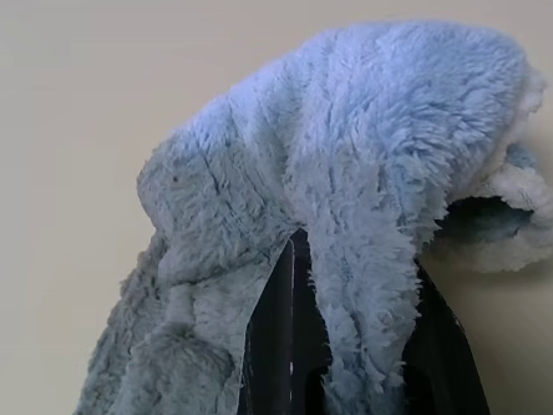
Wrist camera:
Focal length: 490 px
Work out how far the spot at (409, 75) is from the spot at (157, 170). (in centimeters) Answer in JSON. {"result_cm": 6.3}
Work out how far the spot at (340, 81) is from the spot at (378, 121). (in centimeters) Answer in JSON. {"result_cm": 1.5}
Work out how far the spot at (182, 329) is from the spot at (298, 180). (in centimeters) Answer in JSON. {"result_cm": 4.8}
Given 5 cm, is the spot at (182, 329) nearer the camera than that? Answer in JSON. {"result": false}
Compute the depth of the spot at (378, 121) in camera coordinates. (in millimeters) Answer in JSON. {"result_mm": 92}
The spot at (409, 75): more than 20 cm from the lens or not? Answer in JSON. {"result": false}
